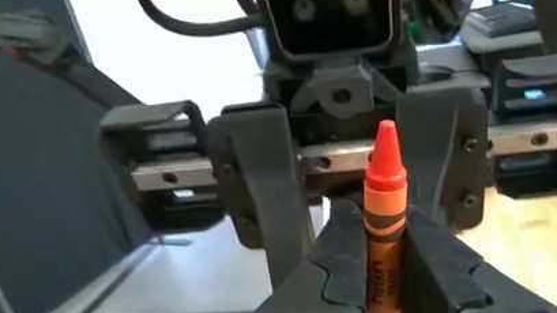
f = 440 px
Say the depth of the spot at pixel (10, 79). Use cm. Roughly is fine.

221 cm

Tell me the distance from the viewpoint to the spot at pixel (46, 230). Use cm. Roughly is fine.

236 cm

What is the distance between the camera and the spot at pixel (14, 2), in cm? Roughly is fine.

222 cm

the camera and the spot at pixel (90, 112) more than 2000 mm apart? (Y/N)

Y

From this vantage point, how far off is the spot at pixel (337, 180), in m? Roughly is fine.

0.17 m

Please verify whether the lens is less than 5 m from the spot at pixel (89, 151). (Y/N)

Y

